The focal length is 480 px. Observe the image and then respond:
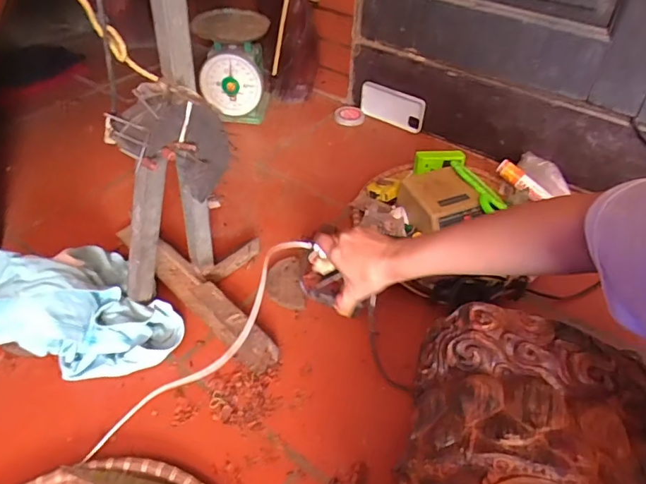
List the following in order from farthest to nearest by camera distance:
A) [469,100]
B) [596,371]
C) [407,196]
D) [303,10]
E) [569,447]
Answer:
[303,10] > [469,100] > [407,196] > [596,371] > [569,447]

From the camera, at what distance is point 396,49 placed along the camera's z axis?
1016mm

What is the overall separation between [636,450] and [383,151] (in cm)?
78.7

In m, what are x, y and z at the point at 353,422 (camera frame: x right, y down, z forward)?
(0.038, 0.225, 0.592)

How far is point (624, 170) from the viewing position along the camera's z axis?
31.95 inches

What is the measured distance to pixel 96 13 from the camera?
0.683 m

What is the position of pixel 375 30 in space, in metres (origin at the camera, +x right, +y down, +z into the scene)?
(0.117, -0.465, 1.045)

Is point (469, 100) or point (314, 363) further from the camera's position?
point (469, 100)

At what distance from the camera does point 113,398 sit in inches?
24.02

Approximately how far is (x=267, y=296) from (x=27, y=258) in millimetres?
307

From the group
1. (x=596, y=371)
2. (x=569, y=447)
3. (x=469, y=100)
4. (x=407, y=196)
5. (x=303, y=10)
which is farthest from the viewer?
(x=303, y=10)

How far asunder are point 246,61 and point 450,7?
432mm

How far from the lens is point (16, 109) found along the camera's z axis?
1022mm

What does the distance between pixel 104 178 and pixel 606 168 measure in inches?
37.55

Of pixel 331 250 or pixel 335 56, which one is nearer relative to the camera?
pixel 331 250

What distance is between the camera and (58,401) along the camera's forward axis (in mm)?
600

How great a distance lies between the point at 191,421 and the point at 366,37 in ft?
2.787

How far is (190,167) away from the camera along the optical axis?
56.8cm

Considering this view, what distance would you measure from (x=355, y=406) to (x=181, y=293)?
306 millimetres

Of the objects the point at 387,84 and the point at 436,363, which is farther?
the point at 387,84

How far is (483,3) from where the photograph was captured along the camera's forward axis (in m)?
0.879

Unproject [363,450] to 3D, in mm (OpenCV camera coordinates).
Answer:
(49, 254, 578)

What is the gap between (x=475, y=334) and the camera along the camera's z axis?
443 millimetres
